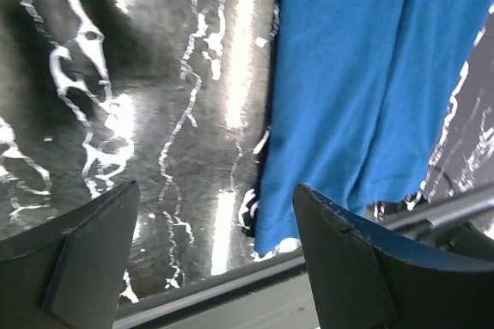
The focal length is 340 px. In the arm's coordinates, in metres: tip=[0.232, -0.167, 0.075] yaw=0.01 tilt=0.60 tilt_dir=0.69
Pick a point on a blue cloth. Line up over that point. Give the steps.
Blue cloth: pixel (384, 15)
Going straight down, the gripper lands at: (164, 130)
Offset right in the image ≈ 0.159 m
Offset up in the image ≈ 0.059 m
Image right, in the arm's axes = (cos(yaw), sin(yaw)) = (cos(0.01), sin(0.01)) = (1.000, 0.010)
Image up, in the arm's axes = (-sin(yaw), cos(yaw)) = (-0.010, 1.000)
Move = offset right * image right + offset up * image up = 0.159 * (1.000, 0.010) + 0.059 * (-0.010, 1.000) = (0.158, 0.061) m
Goal = tip + move = (0.232, -0.167) + (0.158, 0.061) = (0.390, -0.106) m
Distance to move = sqrt(0.158^2 + 0.061^2) = 0.169 m
Lined up before moving (within 0.02 m)? 0.169 >= 0.02, so no
